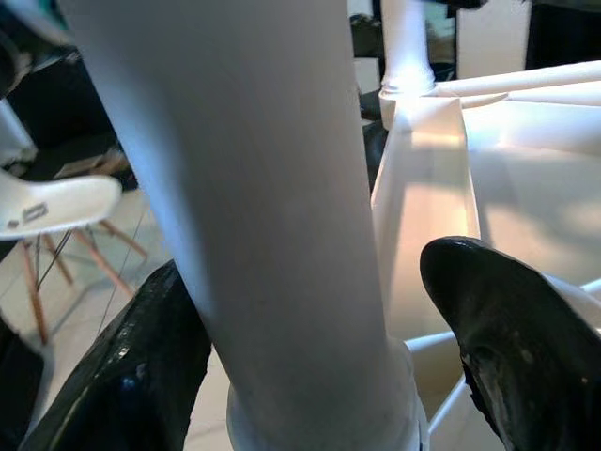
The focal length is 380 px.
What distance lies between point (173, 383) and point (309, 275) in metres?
0.031

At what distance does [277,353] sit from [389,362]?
2.6 centimetres

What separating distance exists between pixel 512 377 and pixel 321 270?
0.037 metres

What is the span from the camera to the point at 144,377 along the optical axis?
0.060 metres

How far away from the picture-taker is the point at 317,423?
0.075 metres

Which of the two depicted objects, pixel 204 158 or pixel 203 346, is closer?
pixel 204 158

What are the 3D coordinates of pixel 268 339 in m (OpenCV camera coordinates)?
(-0.006, 0.021, 0.067)

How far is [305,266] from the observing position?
0.061 meters

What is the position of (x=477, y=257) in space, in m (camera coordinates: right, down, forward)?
(0.038, 0.008, 0.081)

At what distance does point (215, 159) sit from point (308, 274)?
2.3 centimetres

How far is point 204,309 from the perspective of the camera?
0.068 m

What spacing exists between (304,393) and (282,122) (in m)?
0.050

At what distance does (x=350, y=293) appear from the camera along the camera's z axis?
0.067 m

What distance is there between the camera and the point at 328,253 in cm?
6.2

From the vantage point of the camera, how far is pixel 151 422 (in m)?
0.062

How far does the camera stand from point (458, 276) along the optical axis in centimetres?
8.5

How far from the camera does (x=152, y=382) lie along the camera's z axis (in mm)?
61

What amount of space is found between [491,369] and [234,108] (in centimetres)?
6.4

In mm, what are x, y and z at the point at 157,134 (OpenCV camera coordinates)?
(-20, -12, 55)
